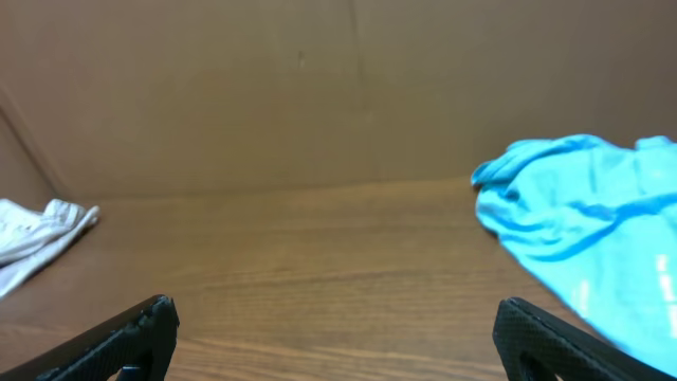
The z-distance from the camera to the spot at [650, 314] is 28 cm.
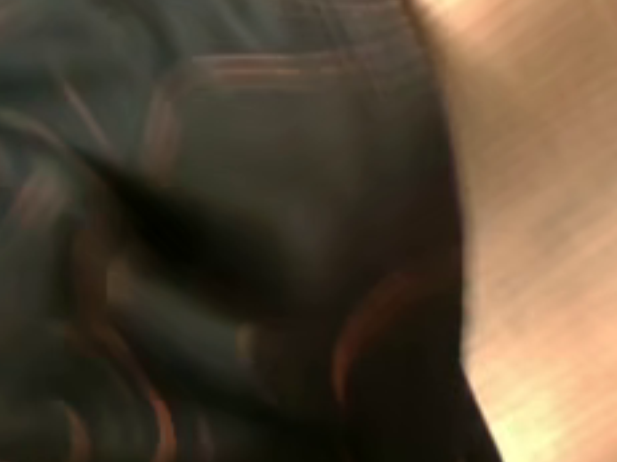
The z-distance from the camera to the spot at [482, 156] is 22 cm.
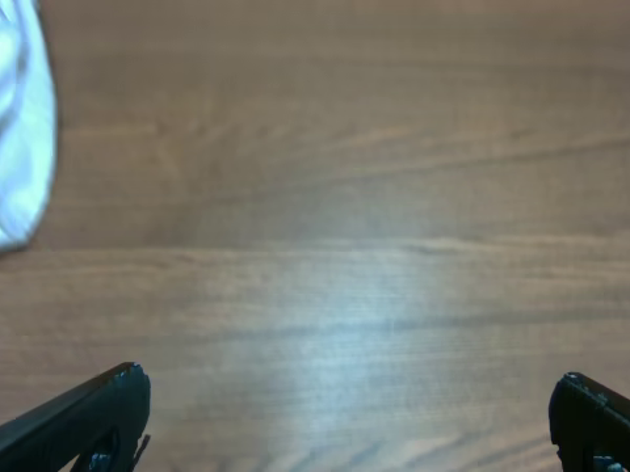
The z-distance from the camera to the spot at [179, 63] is 43 cm.
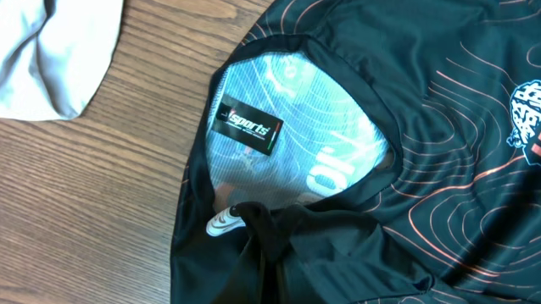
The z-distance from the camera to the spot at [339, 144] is 22 cm.
